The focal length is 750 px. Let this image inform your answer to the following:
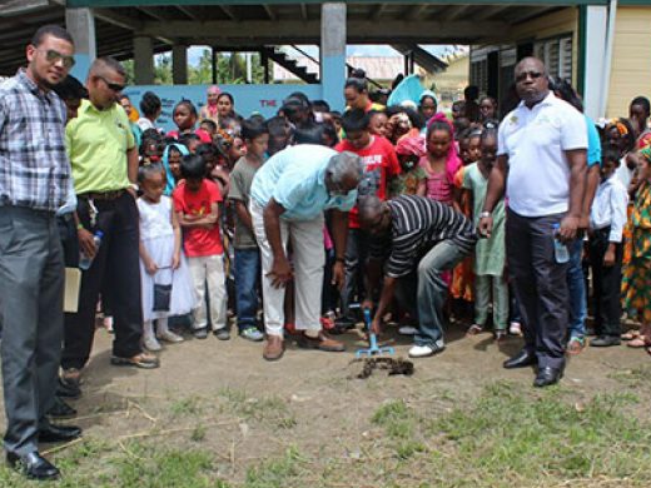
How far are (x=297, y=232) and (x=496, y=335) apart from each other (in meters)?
1.67

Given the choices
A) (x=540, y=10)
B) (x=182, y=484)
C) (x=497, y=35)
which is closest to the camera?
(x=182, y=484)

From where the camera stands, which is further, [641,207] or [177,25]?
[177,25]

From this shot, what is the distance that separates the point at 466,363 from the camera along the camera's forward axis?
16.1ft

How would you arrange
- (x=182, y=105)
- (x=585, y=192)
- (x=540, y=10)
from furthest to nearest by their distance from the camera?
(x=540, y=10) → (x=182, y=105) → (x=585, y=192)

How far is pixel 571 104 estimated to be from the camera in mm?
4832

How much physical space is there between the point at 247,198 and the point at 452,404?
2.14 meters

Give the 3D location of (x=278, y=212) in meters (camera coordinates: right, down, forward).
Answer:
(-0.30, -0.20, 4.76)

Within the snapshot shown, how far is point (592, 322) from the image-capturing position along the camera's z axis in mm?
5837

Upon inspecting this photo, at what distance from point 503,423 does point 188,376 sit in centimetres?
203

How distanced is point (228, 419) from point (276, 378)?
2.26 ft

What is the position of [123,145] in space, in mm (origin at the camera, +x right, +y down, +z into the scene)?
(-1223, -595, 4604)

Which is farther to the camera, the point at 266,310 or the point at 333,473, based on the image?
the point at 266,310

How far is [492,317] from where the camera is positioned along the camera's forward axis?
18.6 feet

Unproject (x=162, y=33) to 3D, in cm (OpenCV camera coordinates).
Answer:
(-306, -396, 1423)

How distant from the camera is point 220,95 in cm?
800

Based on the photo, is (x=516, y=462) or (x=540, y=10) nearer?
(x=516, y=462)

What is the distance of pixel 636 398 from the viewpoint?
4.19 meters

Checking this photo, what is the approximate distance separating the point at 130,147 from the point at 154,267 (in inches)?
37.7

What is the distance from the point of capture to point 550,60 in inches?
495

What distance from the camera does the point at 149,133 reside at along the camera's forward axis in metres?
5.97

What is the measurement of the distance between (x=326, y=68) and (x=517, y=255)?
684 centimetres

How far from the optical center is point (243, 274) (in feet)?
18.2
